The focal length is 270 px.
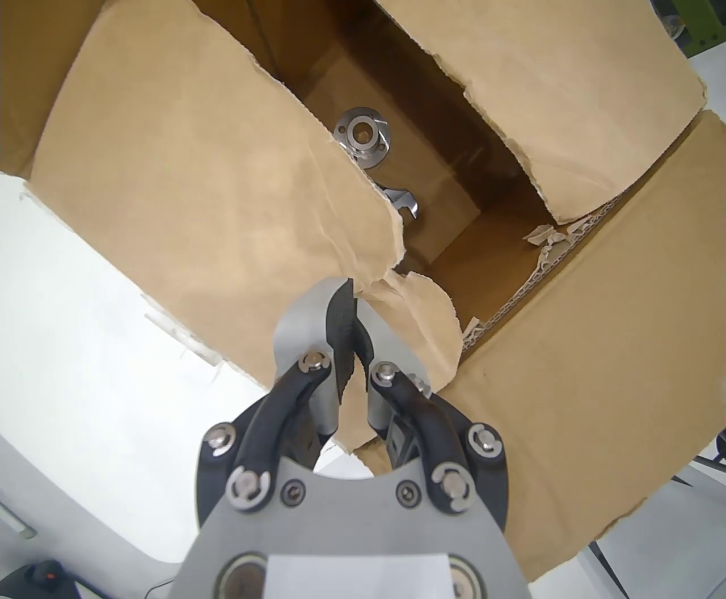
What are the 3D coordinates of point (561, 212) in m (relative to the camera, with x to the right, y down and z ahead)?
(0.106, -0.046, 0.134)

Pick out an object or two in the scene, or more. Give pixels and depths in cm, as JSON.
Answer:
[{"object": "wrench", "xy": [405, 203], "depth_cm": 27.7}, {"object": "round metal flange", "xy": [361, 137], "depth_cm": 26.6}]

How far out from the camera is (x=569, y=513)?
134 millimetres

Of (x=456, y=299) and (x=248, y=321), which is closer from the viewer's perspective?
(x=248, y=321)

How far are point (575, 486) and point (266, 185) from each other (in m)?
0.219

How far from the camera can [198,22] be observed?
0.106m

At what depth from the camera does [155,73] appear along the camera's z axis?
0.110 m

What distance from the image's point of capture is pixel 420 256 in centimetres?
29.5

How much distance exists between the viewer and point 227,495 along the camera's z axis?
0.057 metres

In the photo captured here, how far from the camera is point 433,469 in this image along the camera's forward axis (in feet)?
0.202

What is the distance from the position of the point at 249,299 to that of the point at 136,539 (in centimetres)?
51.4

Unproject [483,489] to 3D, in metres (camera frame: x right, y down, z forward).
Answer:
(0.031, 0.045, 0.063)

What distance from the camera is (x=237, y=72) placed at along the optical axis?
111 millimetres

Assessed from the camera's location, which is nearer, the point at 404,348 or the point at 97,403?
the point at 404,348

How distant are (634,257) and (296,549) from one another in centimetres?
19.4

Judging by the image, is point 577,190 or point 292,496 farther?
point 577,190

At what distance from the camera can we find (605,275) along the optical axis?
0.136 metres

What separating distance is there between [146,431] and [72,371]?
116mm
